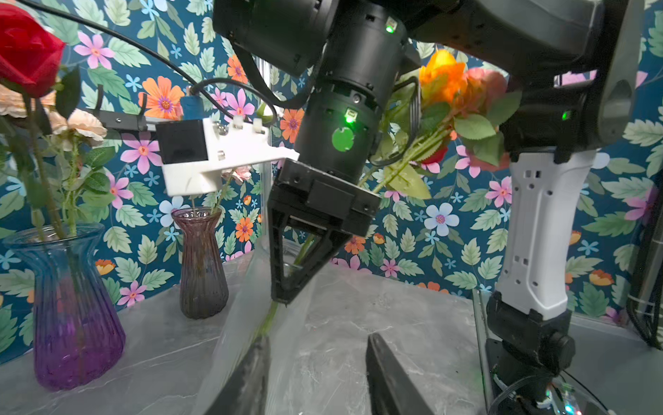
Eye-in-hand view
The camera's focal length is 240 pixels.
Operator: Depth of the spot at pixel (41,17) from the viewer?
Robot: 39.2cm.
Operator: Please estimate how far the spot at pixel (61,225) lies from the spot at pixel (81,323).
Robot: 14.7cm.
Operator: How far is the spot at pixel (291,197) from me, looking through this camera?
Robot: 14.8cm.
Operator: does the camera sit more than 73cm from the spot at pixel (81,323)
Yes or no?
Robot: No.
